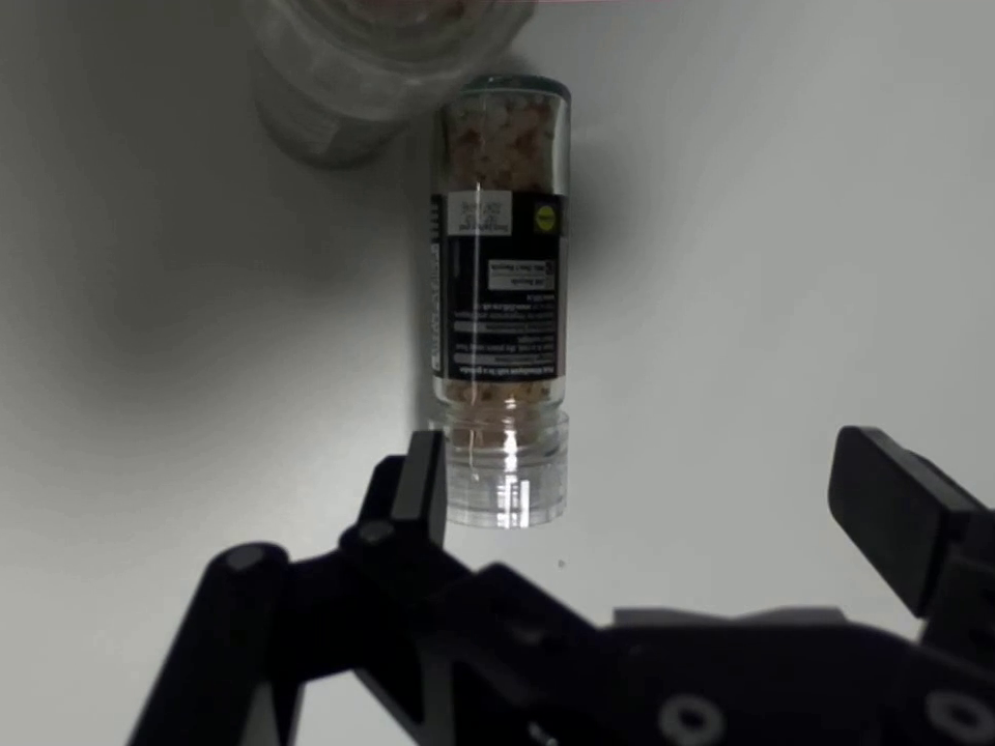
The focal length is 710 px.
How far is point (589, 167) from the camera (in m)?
0.249
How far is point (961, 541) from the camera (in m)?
0.118
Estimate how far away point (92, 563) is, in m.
0.217
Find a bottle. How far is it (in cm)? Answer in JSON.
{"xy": [505, 122], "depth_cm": 20.1}
